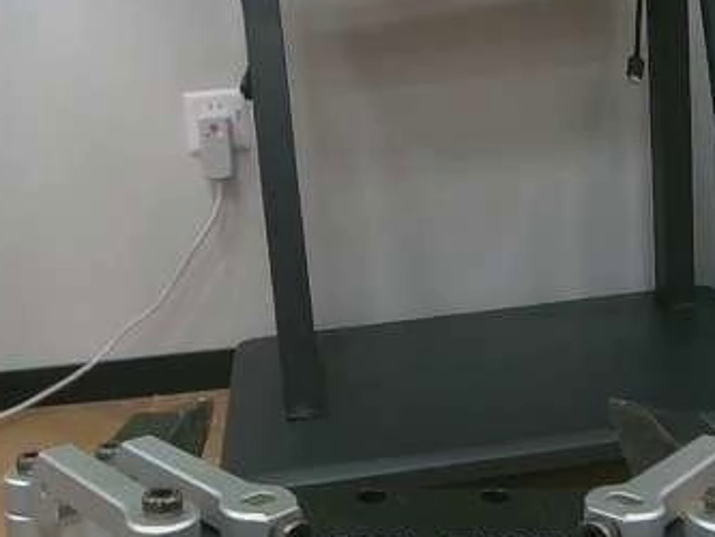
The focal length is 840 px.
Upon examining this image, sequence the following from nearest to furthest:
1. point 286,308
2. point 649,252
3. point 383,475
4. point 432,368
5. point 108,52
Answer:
1. point 383,475
2. point 286,308
3. point 432,368
4. point 108,52
5. point 649,252

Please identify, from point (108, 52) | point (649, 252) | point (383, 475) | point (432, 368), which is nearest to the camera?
point (383, 475)

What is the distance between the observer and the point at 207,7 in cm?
114.8

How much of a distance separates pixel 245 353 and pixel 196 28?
0.452 metres

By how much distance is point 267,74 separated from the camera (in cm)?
89.5

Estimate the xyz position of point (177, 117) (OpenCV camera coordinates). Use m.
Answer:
(-0.253, -0.214, 1.180)

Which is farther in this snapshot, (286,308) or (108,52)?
(108,52)

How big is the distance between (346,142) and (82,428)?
0.541 meters

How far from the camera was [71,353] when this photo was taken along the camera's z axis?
4.112 ft

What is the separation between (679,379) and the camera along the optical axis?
0.931 m

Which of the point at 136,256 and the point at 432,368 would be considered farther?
the point at 136,256

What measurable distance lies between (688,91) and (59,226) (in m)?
0.887

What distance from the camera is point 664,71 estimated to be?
1.083m

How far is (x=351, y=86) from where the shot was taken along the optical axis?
1.184 metres

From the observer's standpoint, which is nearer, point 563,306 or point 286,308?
point 286,308

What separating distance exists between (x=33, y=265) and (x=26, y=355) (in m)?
0.137

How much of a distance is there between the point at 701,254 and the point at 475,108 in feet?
1.295

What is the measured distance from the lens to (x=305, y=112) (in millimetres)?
1182

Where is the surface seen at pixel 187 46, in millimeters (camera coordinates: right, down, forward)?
(-235, -309, 1158)

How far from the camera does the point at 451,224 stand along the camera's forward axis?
1237 mm

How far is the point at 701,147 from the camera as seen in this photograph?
1.165 meters

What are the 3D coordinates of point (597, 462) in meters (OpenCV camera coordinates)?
(0.256, 0.207, 0.903)

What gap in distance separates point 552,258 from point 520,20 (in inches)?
13.90
